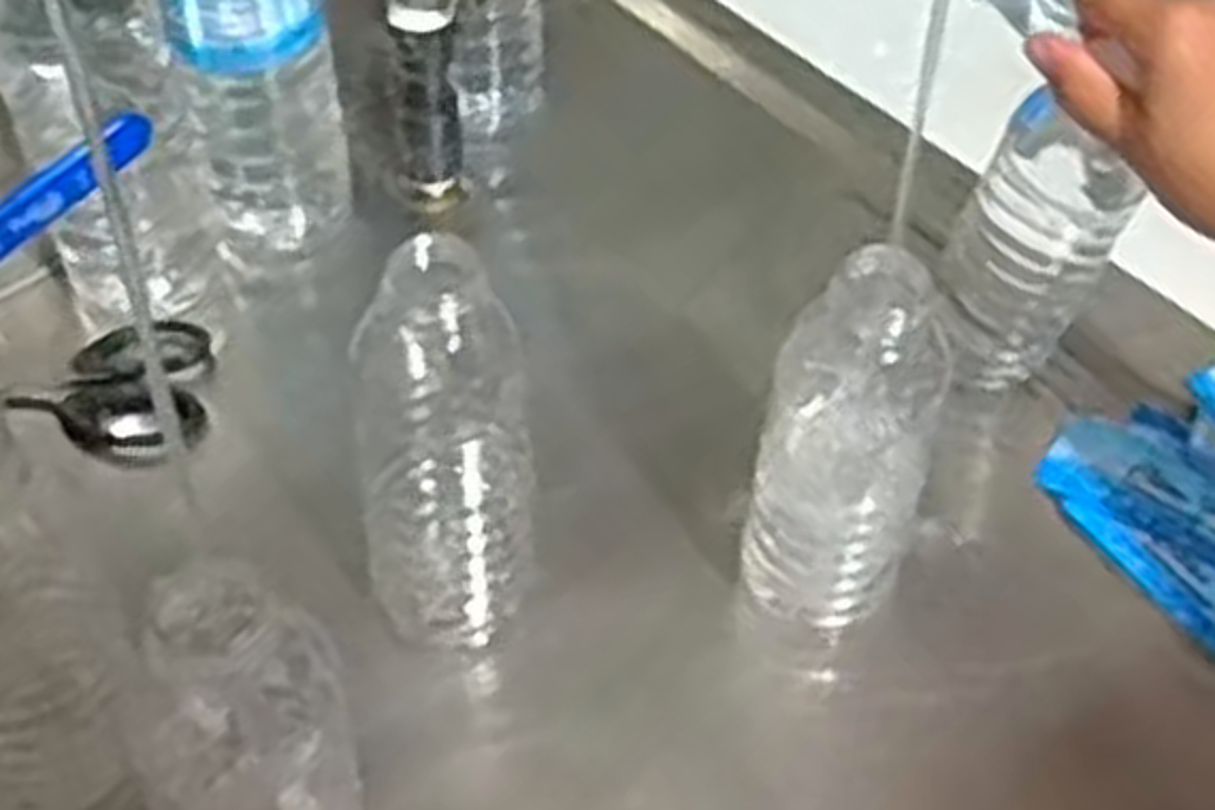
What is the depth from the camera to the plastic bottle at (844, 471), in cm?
55.8
